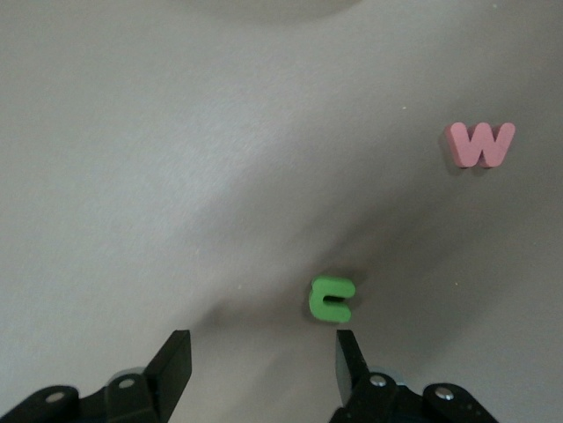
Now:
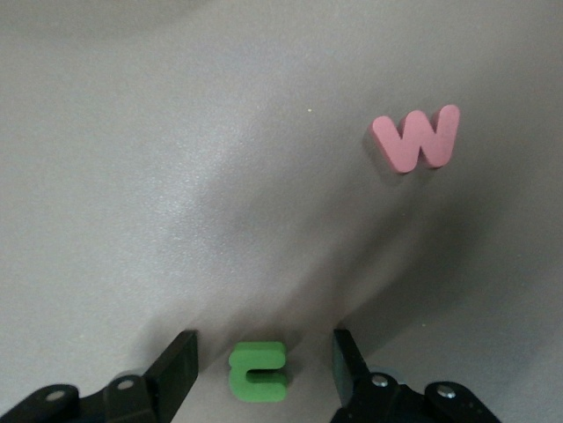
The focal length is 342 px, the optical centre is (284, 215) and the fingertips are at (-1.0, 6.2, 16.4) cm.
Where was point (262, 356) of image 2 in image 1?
[337, 286]
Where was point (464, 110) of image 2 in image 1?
[518, 128]
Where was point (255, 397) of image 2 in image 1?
[327, 316]
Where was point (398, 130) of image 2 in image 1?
[469, 135]
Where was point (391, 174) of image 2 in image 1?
[455, 167]
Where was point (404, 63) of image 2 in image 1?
[481, 84]
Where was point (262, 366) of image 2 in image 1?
[336, 293]
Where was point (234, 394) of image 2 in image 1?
[311, 311]
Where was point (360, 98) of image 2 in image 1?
[443, 105]
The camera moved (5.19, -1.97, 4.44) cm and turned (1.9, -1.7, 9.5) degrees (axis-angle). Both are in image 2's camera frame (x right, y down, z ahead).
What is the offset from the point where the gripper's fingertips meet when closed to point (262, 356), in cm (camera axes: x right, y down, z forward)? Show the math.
Match in image 1: (337, 286)
Lens distortion: small
With the camera's turn undone = (337, 286) rotated by (-1.9, 1.7, -9.5) degrees = (360, 288)
Shift in x = 360 - 262 = 98 px
Pixels from centre = 360 - 284 = 76 px
Depth = (focal length * move right - pixels from centre * move ahead) / shift = (342 * 5.19 - 76 * 4.44) / 98 = (1774.98 - 337.44) / 98 = 1437.54 / 98 = 14.7 cm
Right of the camera = (x - centre x) * depth / focal length = (262 - 284) * 14.7 / 342 = -0.9 cm
Down from the camera = (y - centre y) * depth / focal length = (356 - 215) * 14.7 / 342 = 6.1 cm
Offset = (right, down, depth) - fingertips = (-0.9, 6.1, 14.7) - (-1.0, 6.2, 16.4) = (0.1, -0.1, -1.7) cm
Between the fingers? yes
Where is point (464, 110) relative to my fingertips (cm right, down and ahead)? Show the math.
Match in image 1: (518, 128)
Lens distortion: small
With the camera's turn undone = (518, 128) rotated by (-1.9, 1.7, -9.5) degrees = (514, 100)
Shift in x = 514 - 464 = 50 px
Pixels from centre = 514 - 284 = 230 px
Depth = (focal length * move right - pixels from centre * move ahead) / shift = (342 * 5.19 - 230 * 4.44) / 50 = (1774.98 - 1021.2) / 50 = 753.78 / 50 = 15.1 cm
Right of the camera = (x - centre x) * depth / focal length = (464 - 284) * 15.1 / 342 = 7.9 cm
Down from the camera = (y - centre y) * depth / focal length = (110 - 215) * 15.1 / 342 = -4.6 cm
Offset = (right, down, depth) - fingertips = (7.9, -4.6, 15.1) - (-1.0, 6.2, 16.4) = (8.9, -10.8, -1.3) cm
Between the fingers? no
